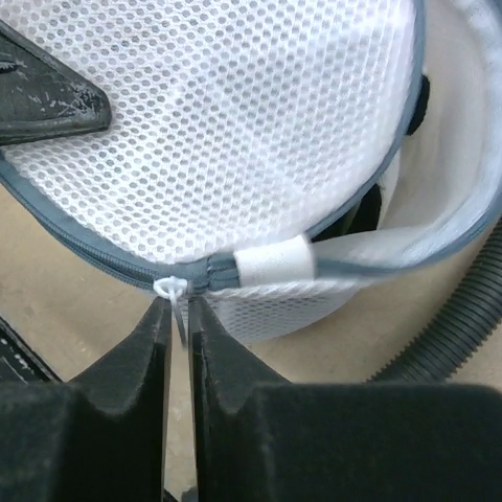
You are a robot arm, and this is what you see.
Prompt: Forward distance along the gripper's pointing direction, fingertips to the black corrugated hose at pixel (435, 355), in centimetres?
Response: 1.6 centimetres forward.

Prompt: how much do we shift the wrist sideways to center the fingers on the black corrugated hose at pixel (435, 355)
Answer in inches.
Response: 4.7 inches right to line up with the black corrugated hose at pixel (435, 355).

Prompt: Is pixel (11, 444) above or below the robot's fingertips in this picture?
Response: Pixel (11, 444) appears below the robot's fingertips in the picture.

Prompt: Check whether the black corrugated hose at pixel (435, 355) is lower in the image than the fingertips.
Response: Yes.

